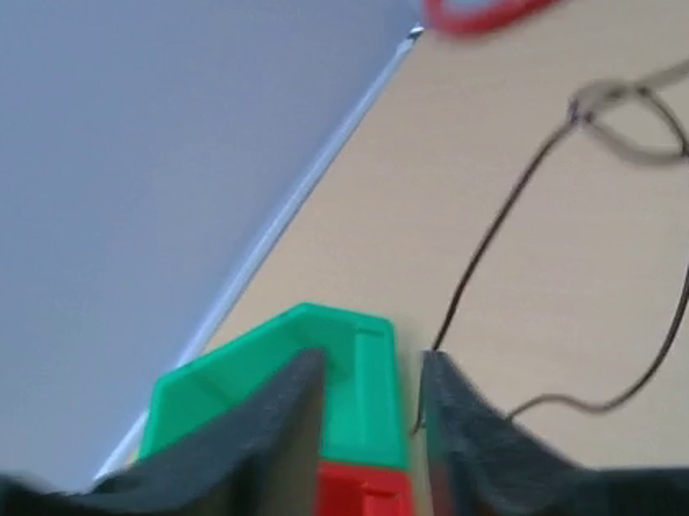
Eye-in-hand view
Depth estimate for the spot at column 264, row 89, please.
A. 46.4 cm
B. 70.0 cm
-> B
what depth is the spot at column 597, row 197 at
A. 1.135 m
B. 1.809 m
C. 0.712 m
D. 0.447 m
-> D
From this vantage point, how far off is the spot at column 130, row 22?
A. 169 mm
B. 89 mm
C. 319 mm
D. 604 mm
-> D
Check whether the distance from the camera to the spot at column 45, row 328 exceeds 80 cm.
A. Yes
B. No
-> B
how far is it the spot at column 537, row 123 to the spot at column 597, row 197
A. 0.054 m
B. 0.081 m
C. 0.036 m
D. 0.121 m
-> D
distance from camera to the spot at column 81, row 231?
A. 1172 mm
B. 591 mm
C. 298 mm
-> B
